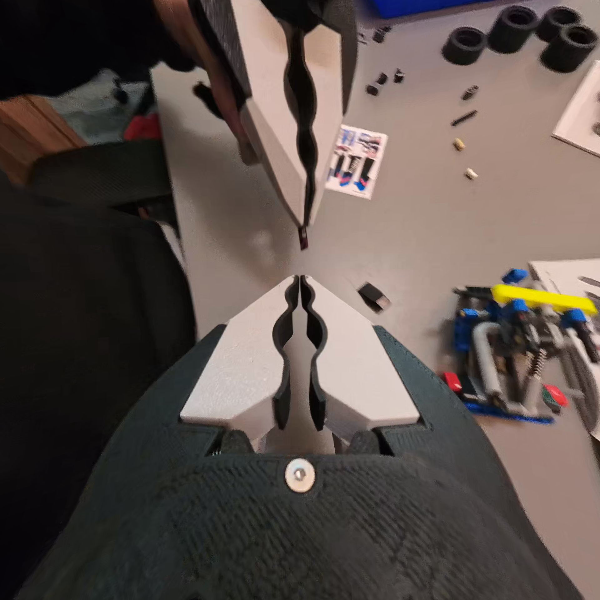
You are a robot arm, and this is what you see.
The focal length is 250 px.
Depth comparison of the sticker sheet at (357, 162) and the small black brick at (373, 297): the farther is the sticker sheet.
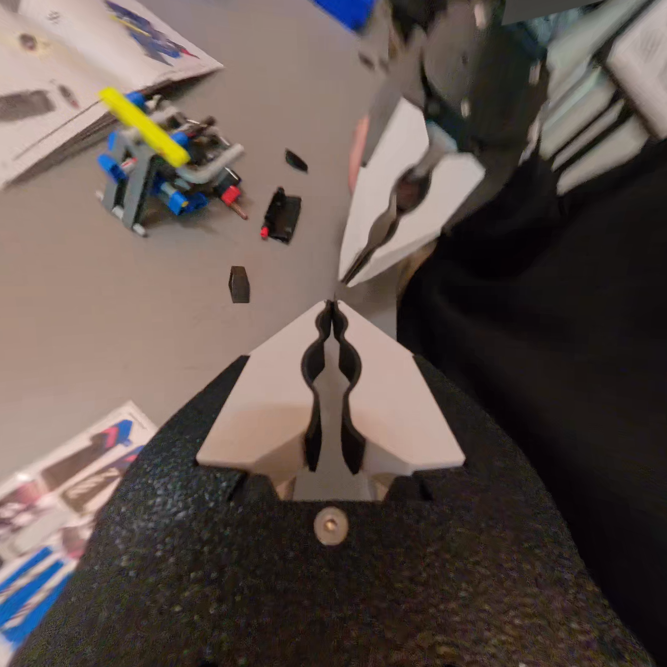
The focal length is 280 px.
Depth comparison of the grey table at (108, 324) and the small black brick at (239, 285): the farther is the small black brick.
